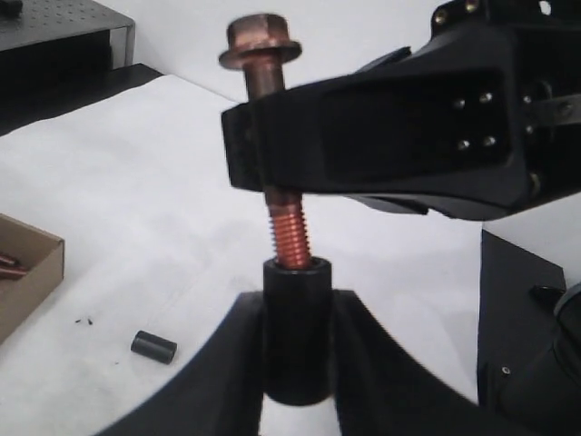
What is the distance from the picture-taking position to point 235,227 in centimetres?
52.4

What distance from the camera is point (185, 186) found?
1.822 feet

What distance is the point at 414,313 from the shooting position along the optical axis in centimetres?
49.4

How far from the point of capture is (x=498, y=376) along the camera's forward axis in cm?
44.1

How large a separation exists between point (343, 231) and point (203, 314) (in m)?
0.226

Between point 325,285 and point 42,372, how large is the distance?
319mm

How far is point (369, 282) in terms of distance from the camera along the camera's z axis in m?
0.515

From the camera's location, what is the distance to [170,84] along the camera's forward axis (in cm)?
74.2

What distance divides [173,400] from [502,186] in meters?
0.088

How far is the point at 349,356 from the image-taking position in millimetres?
86

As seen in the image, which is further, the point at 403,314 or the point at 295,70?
the point at 295,70

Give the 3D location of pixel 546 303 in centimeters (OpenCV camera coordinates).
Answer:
(31.7, 13.0, 56.1)

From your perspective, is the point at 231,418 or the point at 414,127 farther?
the point at 414,127

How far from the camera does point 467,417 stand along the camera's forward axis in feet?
0.207

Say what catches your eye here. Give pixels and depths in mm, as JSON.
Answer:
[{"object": "bolt", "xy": [261, 50], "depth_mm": 107}, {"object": "sleeve", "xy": [296, 299], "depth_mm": 104}]

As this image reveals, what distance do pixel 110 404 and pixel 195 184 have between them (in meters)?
0.287

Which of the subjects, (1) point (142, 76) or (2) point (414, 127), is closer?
(2) point (414, 127)

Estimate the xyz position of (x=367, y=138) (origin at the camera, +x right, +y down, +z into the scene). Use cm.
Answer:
(1.8, -1.4, 10.7)
